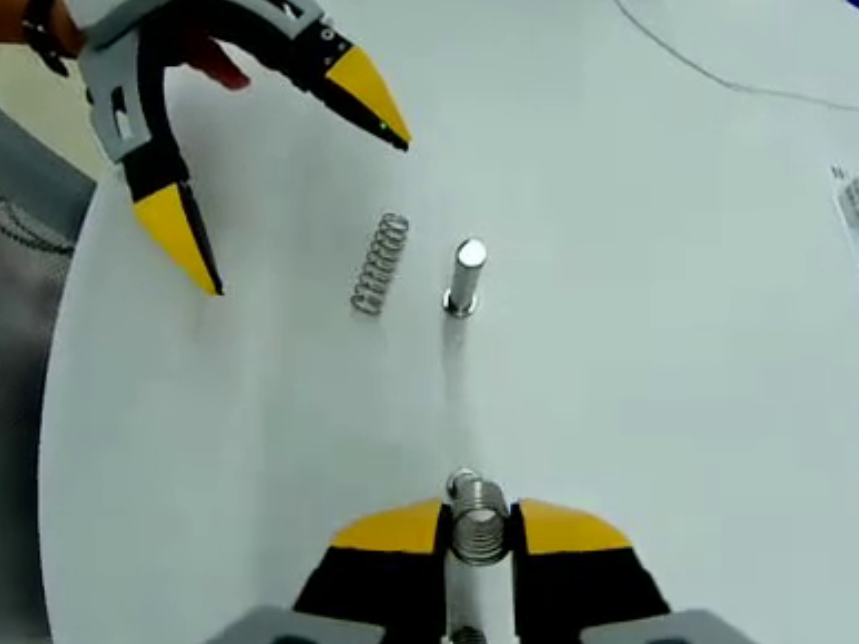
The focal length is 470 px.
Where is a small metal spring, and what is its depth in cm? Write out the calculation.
Pixel: (391, 234)
Edge pixels: (363, 312), (397, 216)
Size in pixels = √((397 - 363)² + (312 - 216)²) = 102 px
Physical size ≈ 5.3 cm
Depth = focal length · physical size / size in pixels = 470 · 5.3 / 102 = 24.4 cm
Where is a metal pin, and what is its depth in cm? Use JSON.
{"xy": [460, 300], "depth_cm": 22.0}
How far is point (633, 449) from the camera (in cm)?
21.8
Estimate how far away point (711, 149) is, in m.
0.308
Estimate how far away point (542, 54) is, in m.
0.323
